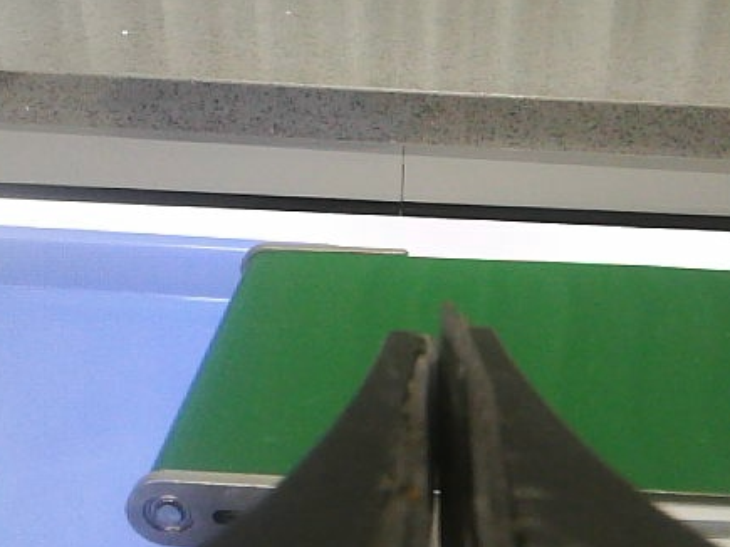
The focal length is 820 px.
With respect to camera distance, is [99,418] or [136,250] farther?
[136,250]

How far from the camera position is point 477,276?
1.266 feet

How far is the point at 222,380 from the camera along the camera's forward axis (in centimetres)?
32.3

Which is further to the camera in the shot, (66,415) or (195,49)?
(195,49)

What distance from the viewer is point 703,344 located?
338 millimetres

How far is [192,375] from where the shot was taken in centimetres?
42.8

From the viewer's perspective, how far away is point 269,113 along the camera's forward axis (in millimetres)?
563

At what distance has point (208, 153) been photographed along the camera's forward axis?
0.588m

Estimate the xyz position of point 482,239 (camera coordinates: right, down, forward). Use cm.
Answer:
(8.1, -2.4, 56.6)

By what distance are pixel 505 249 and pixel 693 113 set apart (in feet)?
0.509

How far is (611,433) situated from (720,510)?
0.043m

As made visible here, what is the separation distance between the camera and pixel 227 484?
0.909 feet

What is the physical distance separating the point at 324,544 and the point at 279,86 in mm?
507

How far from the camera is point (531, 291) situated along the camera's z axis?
374 millimetres

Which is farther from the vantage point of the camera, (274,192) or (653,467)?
(274,192)

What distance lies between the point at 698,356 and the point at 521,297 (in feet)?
0.259

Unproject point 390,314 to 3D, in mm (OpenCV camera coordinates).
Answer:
(11, 18, 359)

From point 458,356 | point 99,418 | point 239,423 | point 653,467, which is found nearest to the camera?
point 458,356

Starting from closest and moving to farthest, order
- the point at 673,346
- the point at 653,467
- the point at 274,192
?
the point at 653,467, the point at 673,346, the point at 274,192

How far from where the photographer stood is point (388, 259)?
0.397 metres

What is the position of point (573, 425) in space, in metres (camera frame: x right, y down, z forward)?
(0.076, 0.055, 0.301)

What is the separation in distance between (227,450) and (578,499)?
0.230 m

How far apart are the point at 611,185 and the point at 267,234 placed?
24.5 cm
